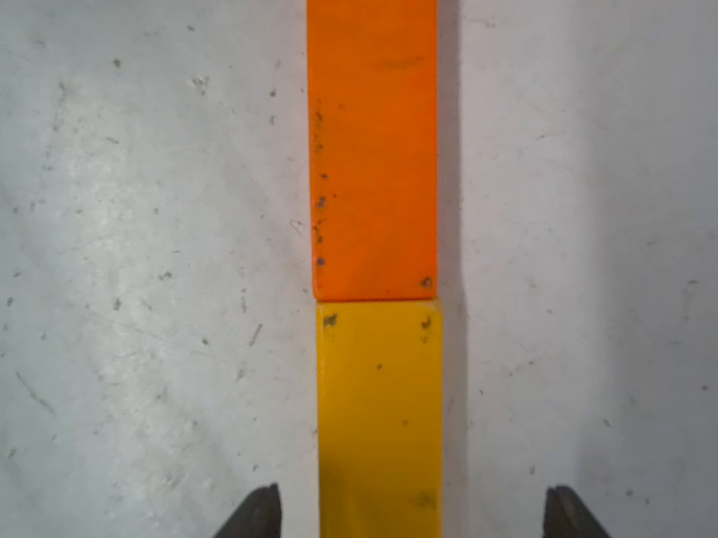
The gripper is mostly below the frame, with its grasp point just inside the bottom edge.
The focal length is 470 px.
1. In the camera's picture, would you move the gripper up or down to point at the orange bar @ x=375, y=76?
Up.
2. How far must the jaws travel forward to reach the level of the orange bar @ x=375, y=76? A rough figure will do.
5 cm.
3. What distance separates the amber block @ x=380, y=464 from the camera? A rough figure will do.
11 cm.
